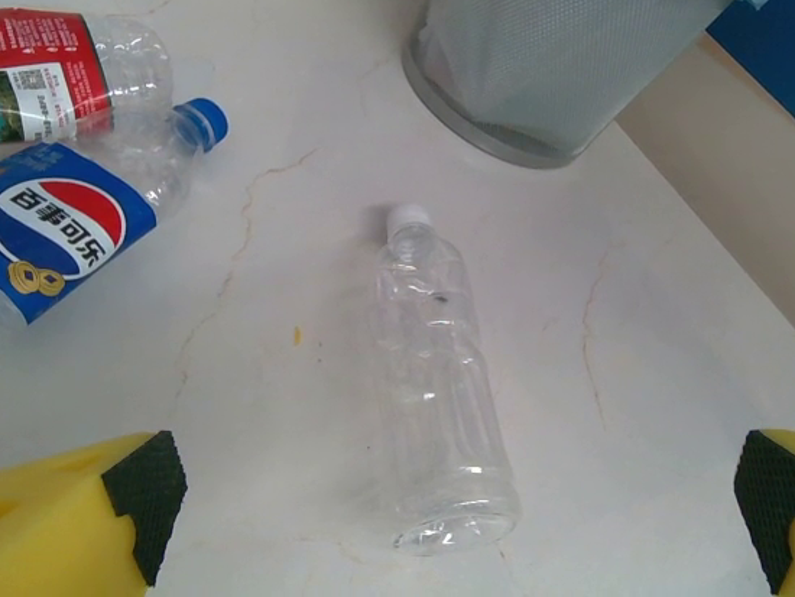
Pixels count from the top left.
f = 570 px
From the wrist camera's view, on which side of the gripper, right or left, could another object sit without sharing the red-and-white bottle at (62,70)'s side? right
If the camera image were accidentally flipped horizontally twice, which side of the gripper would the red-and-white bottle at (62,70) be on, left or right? left
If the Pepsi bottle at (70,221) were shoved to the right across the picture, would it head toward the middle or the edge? the middle
